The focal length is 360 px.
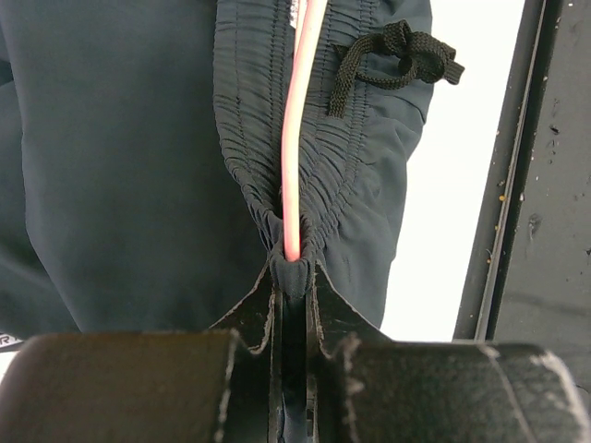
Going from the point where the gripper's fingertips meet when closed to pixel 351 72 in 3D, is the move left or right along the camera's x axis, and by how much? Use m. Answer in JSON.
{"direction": "right", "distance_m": 0.030}

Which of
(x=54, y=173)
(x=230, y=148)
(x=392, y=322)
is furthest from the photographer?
(x=392, y=322)

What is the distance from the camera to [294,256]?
114 mm

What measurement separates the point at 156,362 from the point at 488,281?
0.286 m

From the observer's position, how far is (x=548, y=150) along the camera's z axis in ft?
0.883

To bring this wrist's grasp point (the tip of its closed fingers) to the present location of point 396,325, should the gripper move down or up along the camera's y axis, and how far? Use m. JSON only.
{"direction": "down", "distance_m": 0.056}

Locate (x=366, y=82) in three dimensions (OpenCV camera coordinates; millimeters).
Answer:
(37, -80, 204)

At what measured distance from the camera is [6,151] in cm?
22.1

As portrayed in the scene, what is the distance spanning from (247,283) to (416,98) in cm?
15.3

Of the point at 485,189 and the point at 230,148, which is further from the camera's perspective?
the point at 485,189

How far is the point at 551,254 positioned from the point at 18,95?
1.227ft

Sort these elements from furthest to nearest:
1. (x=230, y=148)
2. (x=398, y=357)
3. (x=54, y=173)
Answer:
1. (x=54, y=173)
2. (x=230, y=148)
3. (x=398, y=357)

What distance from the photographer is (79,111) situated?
0.704 ft

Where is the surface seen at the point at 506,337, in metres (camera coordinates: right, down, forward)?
(0.155, 0.086, 0.269)

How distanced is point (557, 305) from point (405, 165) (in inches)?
6.96

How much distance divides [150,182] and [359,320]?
0.597 ft

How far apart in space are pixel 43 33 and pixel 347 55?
0.175 metres

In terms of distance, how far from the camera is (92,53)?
21.3 centimetres

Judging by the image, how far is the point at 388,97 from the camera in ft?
0.675

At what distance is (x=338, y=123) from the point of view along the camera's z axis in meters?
0.195

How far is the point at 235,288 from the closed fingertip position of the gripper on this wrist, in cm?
9.4

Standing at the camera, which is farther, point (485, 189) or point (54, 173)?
point (485, 189)

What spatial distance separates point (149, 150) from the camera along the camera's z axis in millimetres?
224

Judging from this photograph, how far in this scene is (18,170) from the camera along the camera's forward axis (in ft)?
0.725

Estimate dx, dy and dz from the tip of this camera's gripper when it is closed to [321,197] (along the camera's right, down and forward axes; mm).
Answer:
(12, -31, 30)

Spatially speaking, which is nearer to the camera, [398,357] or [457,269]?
[398,357]

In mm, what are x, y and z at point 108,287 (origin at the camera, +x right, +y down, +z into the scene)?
(-119, 40, 222)
